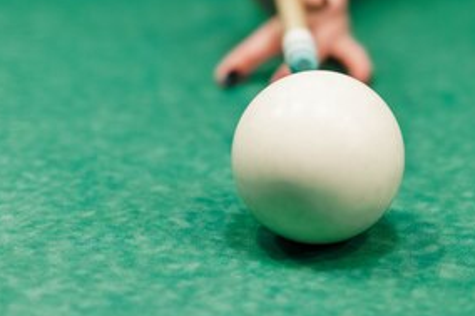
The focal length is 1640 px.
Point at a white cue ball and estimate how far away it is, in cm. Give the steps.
Location: (318, 158)
Endpoints: (300, 241), (337, 74)
Apparent size = √((337 − 300)² + (241 − 74)²) = 171 px
True size ≈ 6.5 cm
Distance from the camera = focal length × true size ÷ apparent size = 1640 × 6.5 ÷ 171 = 62.3 cm
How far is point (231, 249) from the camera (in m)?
0.625
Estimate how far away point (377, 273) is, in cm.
61.1
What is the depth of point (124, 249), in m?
0.622
